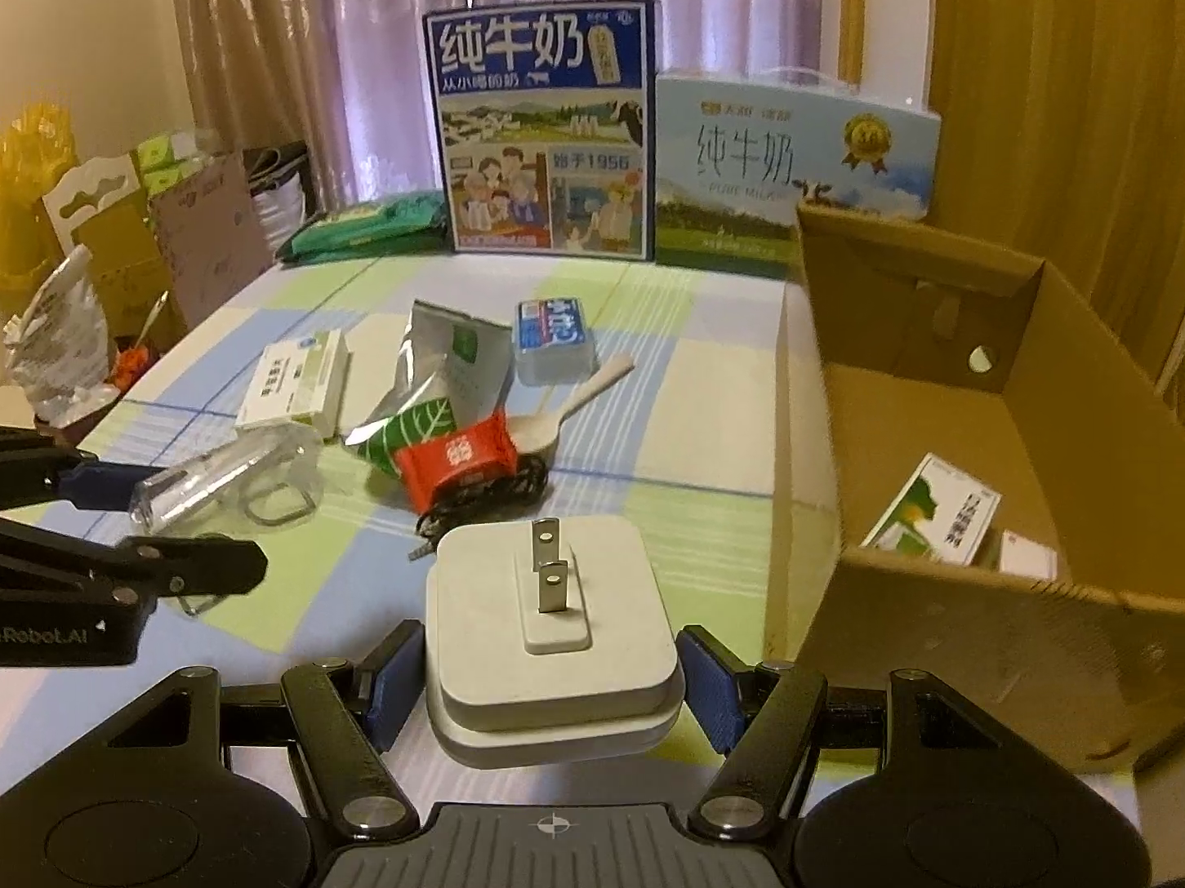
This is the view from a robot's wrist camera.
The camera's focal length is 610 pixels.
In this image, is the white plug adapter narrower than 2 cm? No.
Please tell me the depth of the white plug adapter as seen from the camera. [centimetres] 12.1 cm.
